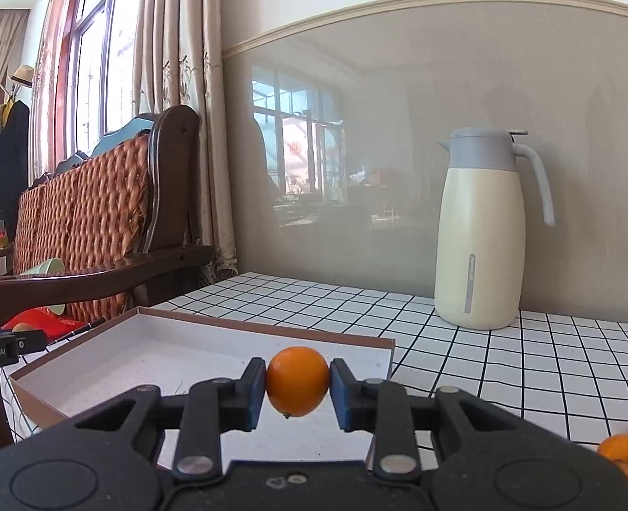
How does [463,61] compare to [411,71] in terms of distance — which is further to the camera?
[411,71]

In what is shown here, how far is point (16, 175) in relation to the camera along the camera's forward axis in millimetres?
1511

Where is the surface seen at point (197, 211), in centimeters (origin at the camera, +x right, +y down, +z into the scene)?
(-27.5, -10.7, 78.5)

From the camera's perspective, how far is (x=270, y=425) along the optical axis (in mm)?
261

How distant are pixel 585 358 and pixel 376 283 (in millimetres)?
406

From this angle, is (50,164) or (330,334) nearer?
(330,334)

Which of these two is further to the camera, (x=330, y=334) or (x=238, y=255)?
(x=238, y=255)

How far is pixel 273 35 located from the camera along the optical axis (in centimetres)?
67.1

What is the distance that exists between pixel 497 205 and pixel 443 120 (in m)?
0.215

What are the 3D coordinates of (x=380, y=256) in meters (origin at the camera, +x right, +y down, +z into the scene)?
(0.124, 0.001, 0.641)

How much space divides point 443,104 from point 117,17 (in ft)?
5.464

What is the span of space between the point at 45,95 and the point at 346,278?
200.6cm

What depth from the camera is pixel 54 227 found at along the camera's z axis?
3.326 feet

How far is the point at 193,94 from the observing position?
735 mm

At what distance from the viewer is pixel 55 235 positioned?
993 millimetres

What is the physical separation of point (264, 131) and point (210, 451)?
0.752 meters

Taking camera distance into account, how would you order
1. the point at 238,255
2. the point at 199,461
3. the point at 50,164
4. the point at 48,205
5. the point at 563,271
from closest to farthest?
the point at 199,461 < the point at 563,271 < the point at 238,255 < the point at 48,205 < the point at 50,164

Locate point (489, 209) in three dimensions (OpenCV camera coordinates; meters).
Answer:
(0.226, -0.063, 0.403)

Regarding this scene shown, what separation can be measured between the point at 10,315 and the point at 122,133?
63.6cm

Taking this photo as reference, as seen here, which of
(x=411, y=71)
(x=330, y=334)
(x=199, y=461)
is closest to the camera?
(x=199, y=461)

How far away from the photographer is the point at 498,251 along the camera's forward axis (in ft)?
1.328

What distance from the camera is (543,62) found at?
41.5 centimetres

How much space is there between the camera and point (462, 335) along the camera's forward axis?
420mm
